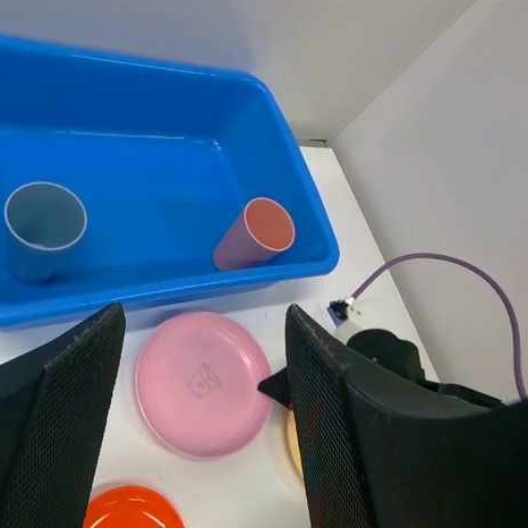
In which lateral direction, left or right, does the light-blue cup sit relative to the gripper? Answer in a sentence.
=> Horizontally, the light-blue cup is offset from the gripper to the left.
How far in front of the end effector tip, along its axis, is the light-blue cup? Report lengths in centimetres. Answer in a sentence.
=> The gripper's remaining advance to be level with the light-blue cup is 30.1 cm.
